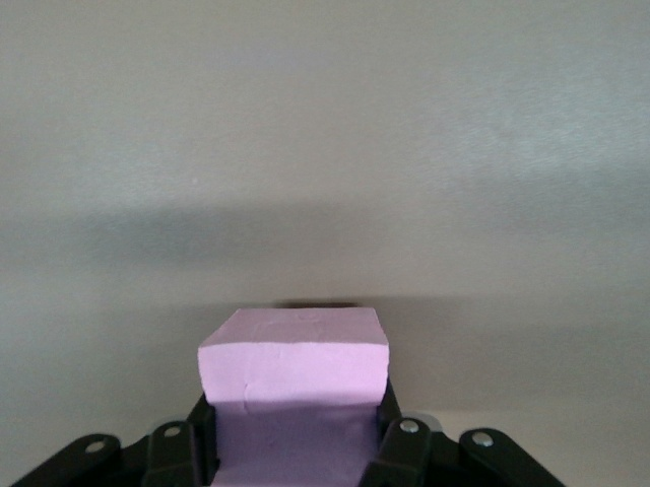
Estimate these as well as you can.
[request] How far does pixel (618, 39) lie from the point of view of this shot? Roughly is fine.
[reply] 17 cm.
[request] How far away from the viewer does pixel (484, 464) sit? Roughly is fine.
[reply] 10 cm.
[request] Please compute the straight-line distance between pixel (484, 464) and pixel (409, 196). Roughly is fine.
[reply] 12 cm.
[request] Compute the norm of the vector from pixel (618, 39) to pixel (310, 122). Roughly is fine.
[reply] 14 cm.
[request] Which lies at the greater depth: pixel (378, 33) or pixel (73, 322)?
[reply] Pixel (73, 322).
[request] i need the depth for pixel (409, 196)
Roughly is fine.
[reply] 19 cm.
